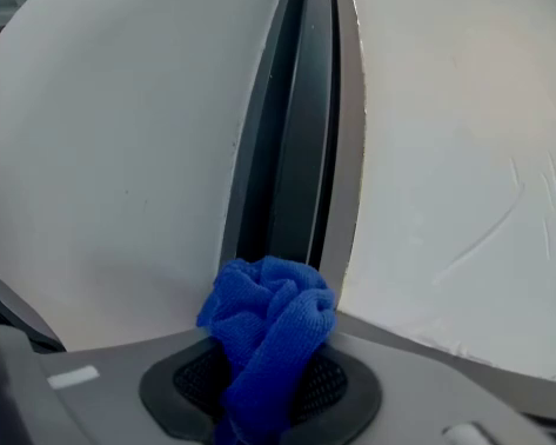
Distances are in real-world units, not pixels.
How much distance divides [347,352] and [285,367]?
0.086ft

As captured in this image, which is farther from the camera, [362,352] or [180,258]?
[180,258]

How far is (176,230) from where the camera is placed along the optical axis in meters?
0.15

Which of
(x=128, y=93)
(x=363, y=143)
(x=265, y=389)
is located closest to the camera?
(x=265, y=389)

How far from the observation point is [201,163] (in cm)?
15.9

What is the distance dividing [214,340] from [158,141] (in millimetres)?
160

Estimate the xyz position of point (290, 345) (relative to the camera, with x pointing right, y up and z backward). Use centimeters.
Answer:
(0.6, -5.0, -6.3)

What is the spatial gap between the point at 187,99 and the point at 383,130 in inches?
7.82

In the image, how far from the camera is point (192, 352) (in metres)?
0.06

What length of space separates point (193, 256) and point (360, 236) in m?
0.17

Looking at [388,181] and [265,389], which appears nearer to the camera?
[265,389]

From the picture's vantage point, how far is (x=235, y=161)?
0.18 m

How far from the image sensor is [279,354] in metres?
0.06

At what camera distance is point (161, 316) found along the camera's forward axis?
0.14 metres

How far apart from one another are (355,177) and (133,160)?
201 mm

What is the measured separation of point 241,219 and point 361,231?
118 millimetres

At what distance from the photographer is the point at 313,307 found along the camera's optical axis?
73 mm

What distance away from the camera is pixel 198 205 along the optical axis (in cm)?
16.0

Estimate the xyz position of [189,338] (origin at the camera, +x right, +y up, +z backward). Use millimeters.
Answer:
(-41, -54, -67)

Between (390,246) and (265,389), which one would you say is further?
(390,246)

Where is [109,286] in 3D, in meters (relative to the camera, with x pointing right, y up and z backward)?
(-0.145, -0.053, -0.110)

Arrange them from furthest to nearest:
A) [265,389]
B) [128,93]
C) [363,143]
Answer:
1. [363,143]
2. [128,93]
3. [265,389]

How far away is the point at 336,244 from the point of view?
0.15 m
